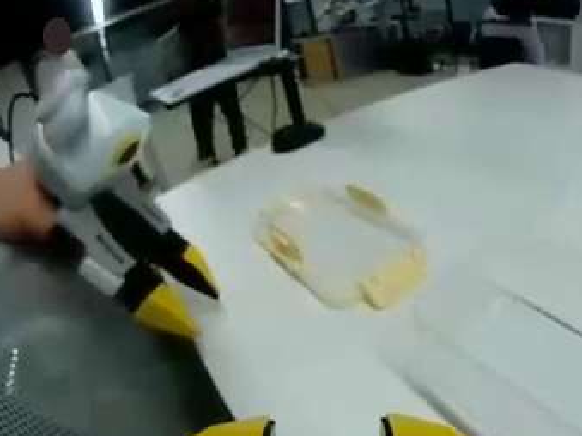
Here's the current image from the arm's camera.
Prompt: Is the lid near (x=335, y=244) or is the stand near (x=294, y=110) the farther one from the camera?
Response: That would be the stand.

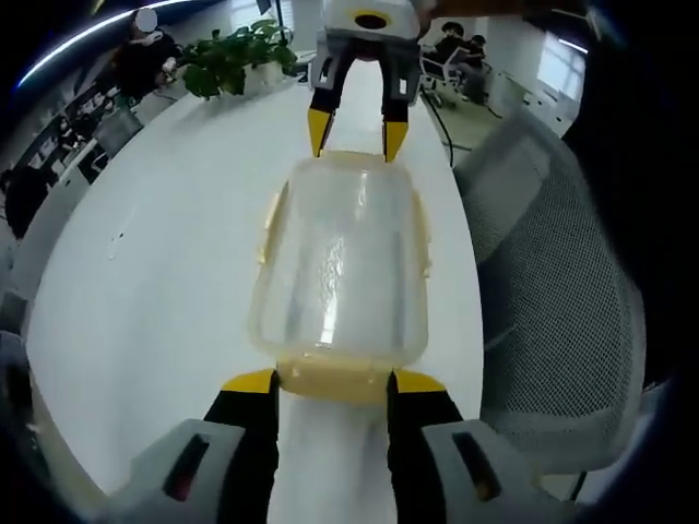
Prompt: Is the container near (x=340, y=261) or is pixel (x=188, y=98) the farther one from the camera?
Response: That would be pixel (x=188, y=98).

